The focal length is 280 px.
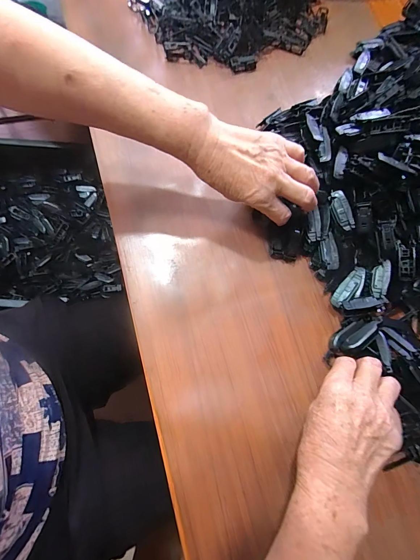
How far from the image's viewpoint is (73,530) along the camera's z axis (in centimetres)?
36.8

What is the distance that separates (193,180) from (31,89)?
8.49 inches

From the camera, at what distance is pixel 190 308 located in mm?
348

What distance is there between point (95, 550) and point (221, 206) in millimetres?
487

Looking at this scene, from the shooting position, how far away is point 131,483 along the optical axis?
1.326ft

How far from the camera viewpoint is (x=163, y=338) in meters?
0.336

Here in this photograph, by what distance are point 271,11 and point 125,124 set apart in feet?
1.262

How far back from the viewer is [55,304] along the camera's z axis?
18.42 inches

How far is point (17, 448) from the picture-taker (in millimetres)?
301

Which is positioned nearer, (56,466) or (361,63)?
(56,466)

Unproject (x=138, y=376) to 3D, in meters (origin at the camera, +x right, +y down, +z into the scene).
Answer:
(-0.123, 0.166, 0.482)

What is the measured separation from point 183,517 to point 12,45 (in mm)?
443

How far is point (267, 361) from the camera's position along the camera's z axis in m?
0.339

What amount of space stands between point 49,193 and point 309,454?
0.844 meters

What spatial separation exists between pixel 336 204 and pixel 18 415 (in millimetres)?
438

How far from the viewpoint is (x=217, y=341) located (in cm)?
34.4

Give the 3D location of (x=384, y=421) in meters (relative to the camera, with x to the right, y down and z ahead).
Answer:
(0.154, 0.125, 0.249)

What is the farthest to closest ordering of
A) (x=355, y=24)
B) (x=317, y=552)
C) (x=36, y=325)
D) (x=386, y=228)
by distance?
(x=355, y=24)
(x=36, y=325)
(x=386, y=228)
(x=317, y=552)

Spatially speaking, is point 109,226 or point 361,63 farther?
point 109,226

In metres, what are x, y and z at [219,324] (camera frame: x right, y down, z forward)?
(0.012, 0.055, 0.349)

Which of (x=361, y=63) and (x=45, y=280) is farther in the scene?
(x=45, y=280)

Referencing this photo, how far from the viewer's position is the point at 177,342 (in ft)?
1.108

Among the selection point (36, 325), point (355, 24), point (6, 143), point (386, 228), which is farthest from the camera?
point (6, 143)
